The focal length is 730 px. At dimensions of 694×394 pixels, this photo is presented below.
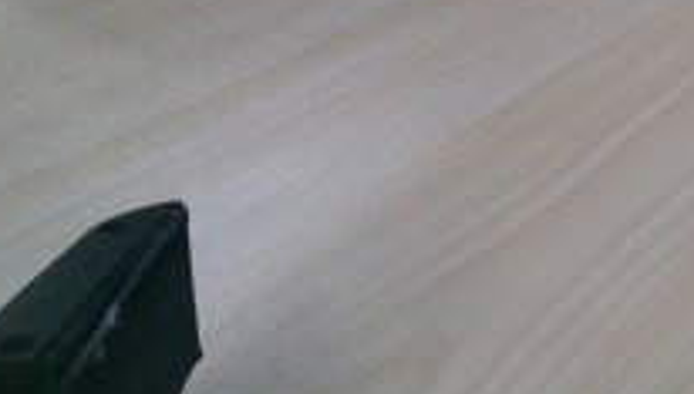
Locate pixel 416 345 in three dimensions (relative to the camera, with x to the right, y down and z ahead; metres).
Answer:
(0.014, 0.030, 0.150)

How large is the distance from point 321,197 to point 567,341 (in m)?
0.063

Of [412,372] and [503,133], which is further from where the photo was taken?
[503,133]

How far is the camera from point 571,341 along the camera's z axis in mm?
159

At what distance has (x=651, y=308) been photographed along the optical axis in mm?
168

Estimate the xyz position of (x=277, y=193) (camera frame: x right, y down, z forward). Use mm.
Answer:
(-15, -1, 159)

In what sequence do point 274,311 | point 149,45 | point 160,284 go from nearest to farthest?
point 160,284 → point 274,311 → point 149,45

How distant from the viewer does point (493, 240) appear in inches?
6.55

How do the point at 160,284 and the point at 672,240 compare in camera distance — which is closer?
the point at 160,284

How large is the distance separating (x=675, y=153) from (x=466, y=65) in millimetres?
63

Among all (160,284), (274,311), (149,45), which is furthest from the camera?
(149,45)

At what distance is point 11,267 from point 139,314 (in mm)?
70

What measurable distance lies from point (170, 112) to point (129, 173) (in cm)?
1.7

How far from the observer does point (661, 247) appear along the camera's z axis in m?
0.177

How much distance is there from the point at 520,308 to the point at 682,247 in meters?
0.051

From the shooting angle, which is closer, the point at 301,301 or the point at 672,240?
the point at 301,301

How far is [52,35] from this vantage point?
0.163 metres

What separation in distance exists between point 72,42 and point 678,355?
0.153 meters

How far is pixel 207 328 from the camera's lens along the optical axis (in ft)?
0.467

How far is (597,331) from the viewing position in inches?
6.34

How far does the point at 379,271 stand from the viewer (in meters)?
0.156

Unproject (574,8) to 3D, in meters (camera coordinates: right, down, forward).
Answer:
(0.067, -0.056, 0.212)

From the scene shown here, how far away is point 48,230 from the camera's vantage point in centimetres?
14.4
